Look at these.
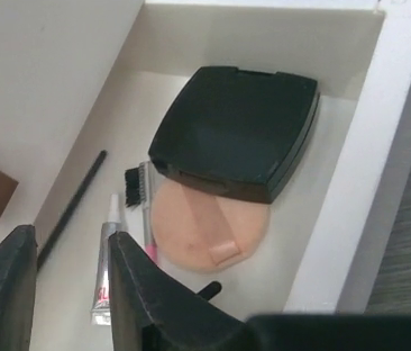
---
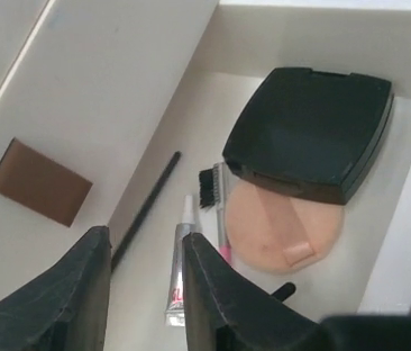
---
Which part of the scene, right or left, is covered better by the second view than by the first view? left
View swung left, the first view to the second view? yes
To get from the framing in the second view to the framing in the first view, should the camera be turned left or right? right
